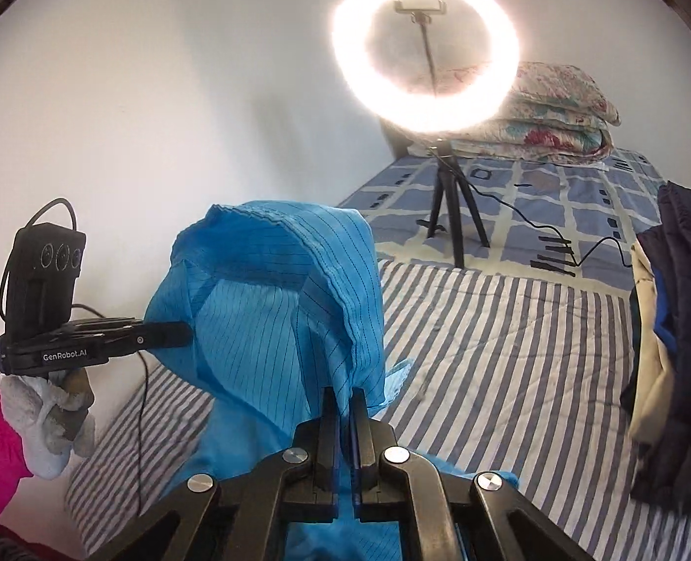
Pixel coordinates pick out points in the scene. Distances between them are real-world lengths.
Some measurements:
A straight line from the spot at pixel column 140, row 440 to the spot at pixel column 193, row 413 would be 0.115 m long.
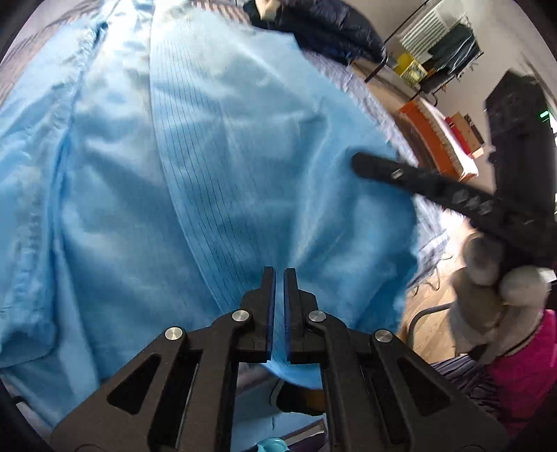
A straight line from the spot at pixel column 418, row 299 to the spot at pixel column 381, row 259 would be 0.899 m long.
